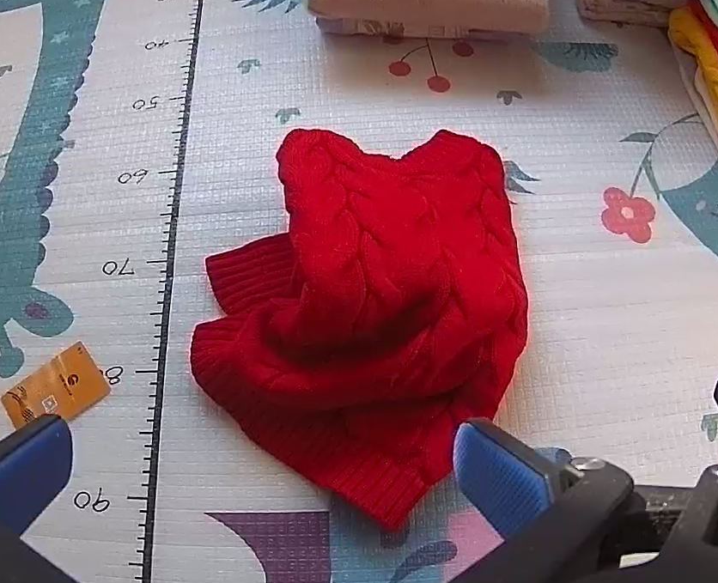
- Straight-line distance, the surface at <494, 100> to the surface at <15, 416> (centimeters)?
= 53.3
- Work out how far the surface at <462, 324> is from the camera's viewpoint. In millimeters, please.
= 414
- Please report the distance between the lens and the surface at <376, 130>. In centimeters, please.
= 59.7
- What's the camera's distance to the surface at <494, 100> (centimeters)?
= 61.6
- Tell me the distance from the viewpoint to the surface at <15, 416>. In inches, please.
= 18.0
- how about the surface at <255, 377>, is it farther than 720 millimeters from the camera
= no
